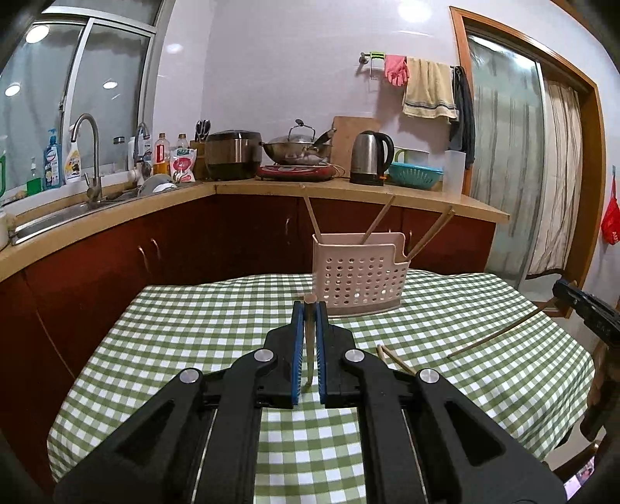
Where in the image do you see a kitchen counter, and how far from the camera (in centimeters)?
(349, 192), 75.8 centimeters

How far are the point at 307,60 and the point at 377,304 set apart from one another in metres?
1.395

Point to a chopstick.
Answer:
[310, 345]

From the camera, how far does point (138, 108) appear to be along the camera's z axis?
96.9cm

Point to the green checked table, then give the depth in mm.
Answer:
(194, 349), 328 mm

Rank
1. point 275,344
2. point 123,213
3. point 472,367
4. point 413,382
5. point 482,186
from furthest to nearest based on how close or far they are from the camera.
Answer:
point 482,186 → point 123,213 → point 472,367 → point 275,344 → point 413,382

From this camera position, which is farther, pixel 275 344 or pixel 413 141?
pixel 413 141

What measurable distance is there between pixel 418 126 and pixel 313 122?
58.9 cm

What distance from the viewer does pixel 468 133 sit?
92.0 cm

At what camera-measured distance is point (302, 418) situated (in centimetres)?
23.5

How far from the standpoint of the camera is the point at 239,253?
3.172ft

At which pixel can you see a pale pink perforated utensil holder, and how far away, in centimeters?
(359,277), 40.9 centimeters

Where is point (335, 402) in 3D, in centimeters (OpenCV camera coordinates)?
(0.8, 4.7, 6.4)

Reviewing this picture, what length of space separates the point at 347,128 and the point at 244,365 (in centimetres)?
131.7

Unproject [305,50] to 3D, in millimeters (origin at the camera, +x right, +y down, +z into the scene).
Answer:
(-28, -1200, 1064)

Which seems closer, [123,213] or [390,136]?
[123,213]

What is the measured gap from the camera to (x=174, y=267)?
2.347ft

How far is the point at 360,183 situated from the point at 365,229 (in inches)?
9.84

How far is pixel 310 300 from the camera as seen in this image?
118mm

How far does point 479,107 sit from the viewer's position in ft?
3.595

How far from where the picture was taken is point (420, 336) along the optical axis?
37.7 centimetres
